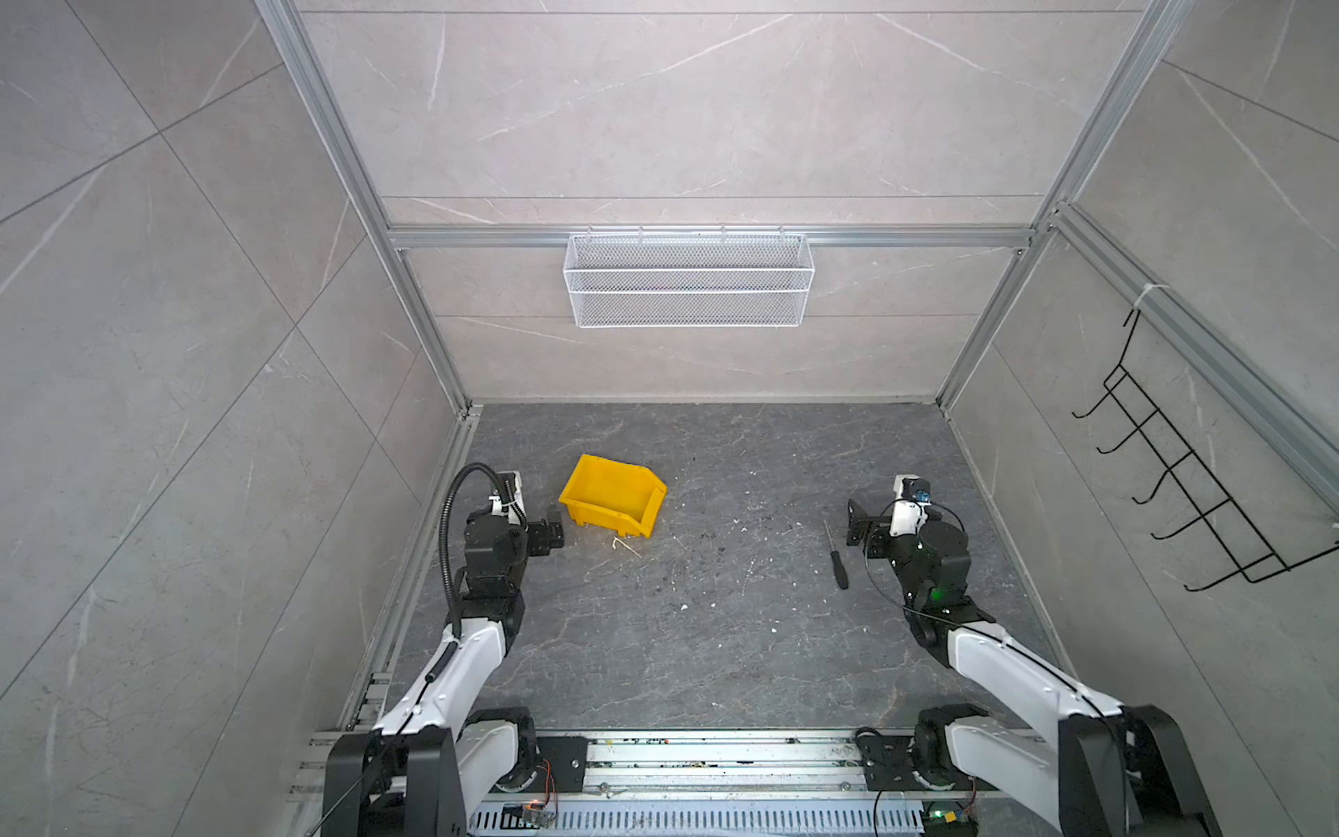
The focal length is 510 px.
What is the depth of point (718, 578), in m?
0.947
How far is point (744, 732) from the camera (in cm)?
78.3
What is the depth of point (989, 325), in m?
1.077
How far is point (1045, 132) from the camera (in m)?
0.821
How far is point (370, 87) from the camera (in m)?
0.772
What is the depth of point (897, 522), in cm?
76.3
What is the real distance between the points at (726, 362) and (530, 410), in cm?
48.3
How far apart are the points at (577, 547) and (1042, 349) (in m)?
0.970
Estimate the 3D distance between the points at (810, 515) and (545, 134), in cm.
82.9
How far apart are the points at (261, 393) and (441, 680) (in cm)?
47.8
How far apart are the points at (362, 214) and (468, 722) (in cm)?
83.8
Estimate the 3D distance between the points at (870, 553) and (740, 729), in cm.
33.9
